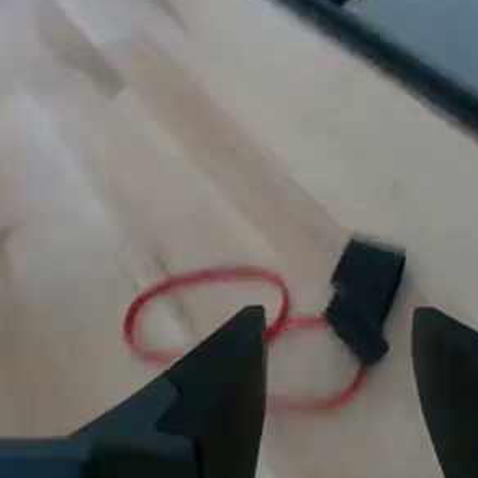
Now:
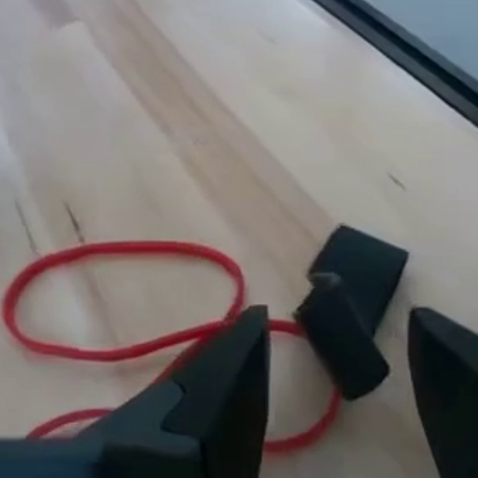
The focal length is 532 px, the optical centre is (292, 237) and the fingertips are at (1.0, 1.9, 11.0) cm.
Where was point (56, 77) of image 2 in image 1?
[122, 143]
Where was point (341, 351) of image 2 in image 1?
[353, 338]
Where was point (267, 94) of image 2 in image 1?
[288, 127]
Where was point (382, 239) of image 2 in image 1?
[384, 246]
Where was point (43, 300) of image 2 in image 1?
[150, 324]
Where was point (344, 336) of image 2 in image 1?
[357, 324]
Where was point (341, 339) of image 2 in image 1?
[356, 326]
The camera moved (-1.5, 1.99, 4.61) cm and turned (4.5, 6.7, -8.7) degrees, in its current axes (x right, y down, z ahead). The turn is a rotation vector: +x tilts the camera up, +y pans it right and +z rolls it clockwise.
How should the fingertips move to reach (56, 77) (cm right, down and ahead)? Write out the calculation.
Same point in image 1: (122, 143)
Lens distortion: small
Without the rotation = (122, 143) rotated by (-4.5, -6.7, 8.7) degrees = (67, 152)
Shift in y = 152 − 77 = 75 px
Pixels from centre = 152 − 237 = -85 px
Depth = (focal length × move down − pixels from centre × move ahead) / shift = (532 × 1.99 − (-85) × 4.61) / 75 = (1058.68 − (-391.85)) / 75 = 1450.53 / 75 = 19.3 cm
Right of the camera = (x − centre x) × depth / focal length = (56 − 292) × 19.3 / 532 = -8.6 cm
Down from the camera = (y − centre y) × depth / focal length = (77 − 237) × 19.3 / 532 = -5.8 cm
From the fingertips = (right, down, depth) − fingertips = (-8.6, -5.8, 19.3) − (1.0, 1.9, 11.0) = (-9.6, -7.7, 8.3) cm
Would the fingertips close on that exact spot? no
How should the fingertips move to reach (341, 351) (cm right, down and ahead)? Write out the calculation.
Same point in image 1: (353, 338)
Lens distortion: small
Without the rotation = (353, 338) rotated by (-4.5, -6.7, 8.7) degrees = (272, 385)
Shift in x = 272 − 341 = -69 px
Pixels from centre = 272 − 292 = -20 px
Depth = (focal length × move right − pixels from centre × move ahead) / shift = (532 × (-1.5) − (-20) × 4.61) / (-69) = (-798 − (-92.2)) / (-69) = -705.8 / (-69) = 10.2 cm
Right of the camera = (x − centre x) × depth / focal length = (341 − 292) × 10.2 / 532 = 0.9 cm
Down from the camera = (y − centre y) × depth / focal length = (351 − 237) × 10.2 / 532 = 2.2 cm
From the fingertips = (right, down, depth) − fingertips = (0.9, 2.2, 10.2) − (1.0, 1.9, 11.0) = (-0.1, 0.3, -0.8) cm
Would the fingertips close on that exact spot? yes
